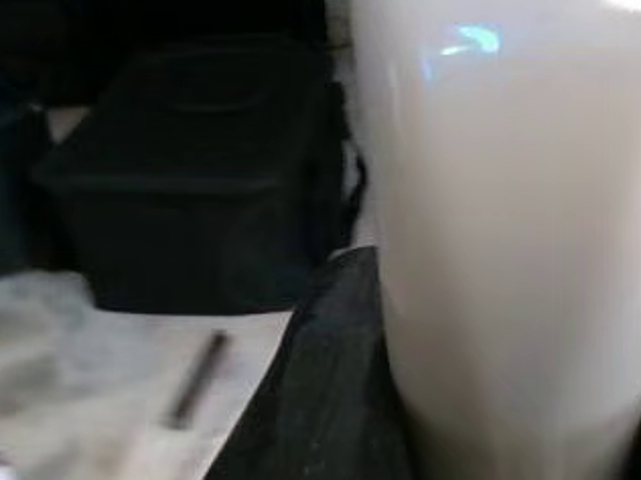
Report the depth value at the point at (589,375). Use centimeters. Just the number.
5.8
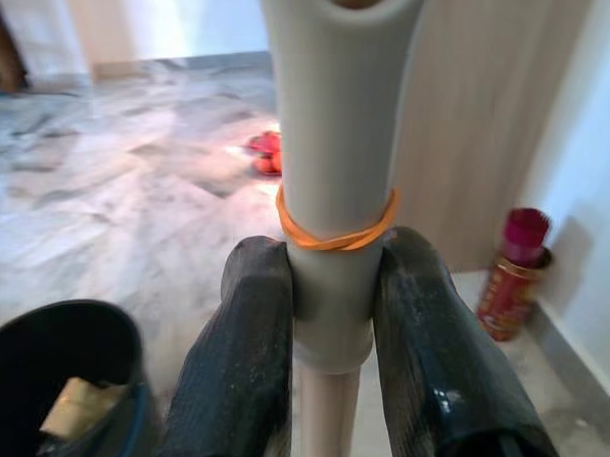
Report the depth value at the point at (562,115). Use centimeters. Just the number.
82.9
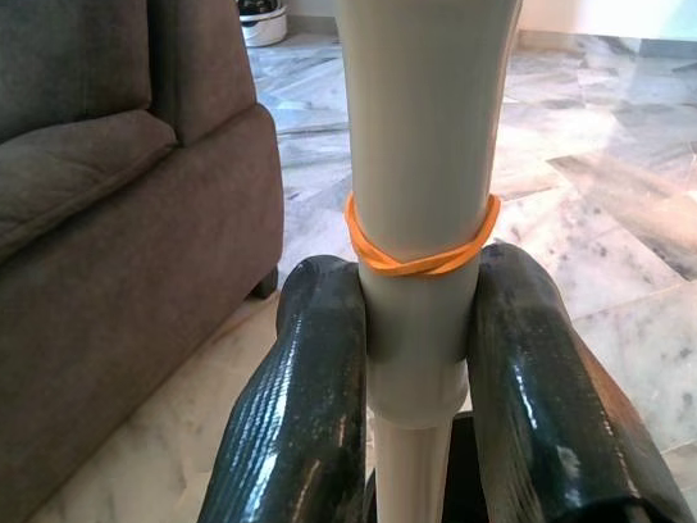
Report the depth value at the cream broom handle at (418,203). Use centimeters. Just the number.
7.1
